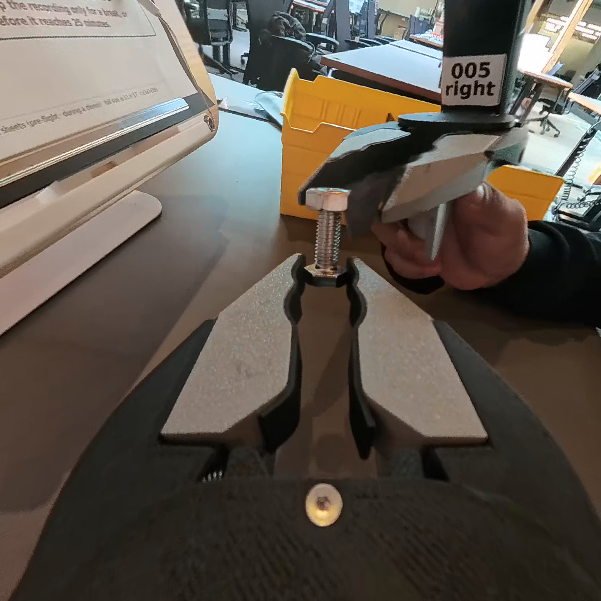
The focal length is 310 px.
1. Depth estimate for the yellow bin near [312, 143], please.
The yellow bin near [312, 143] sits about 27.1 cm away.
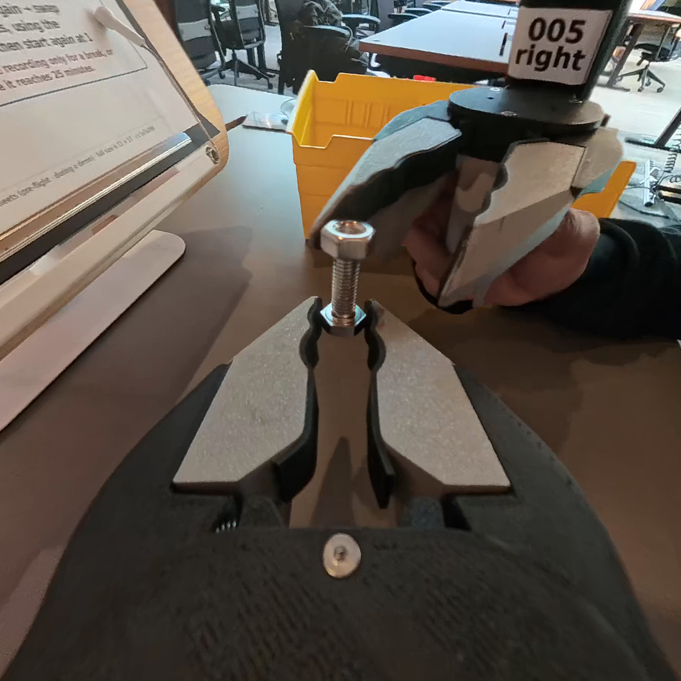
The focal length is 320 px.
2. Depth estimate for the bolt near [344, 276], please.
The bolt near [344, 276] sits about 11.3 cm away.
